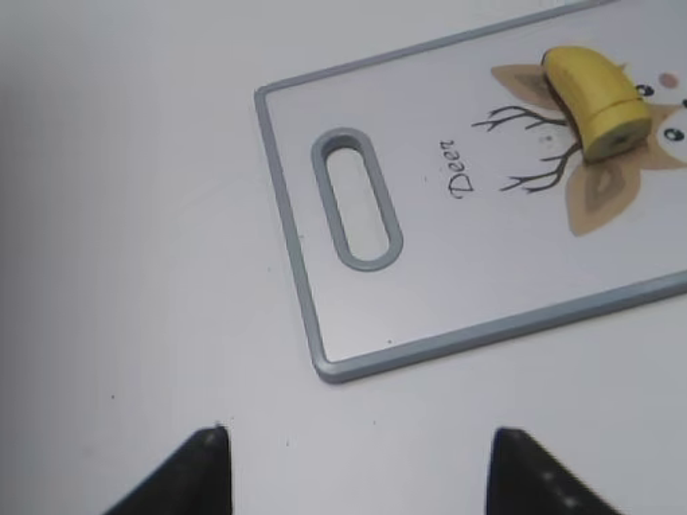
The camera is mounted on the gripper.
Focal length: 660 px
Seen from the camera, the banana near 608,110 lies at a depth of 36.8 centimetres.
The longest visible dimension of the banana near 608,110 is 6.9 centimetres.
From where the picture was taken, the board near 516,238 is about 36.6 centimetres away.
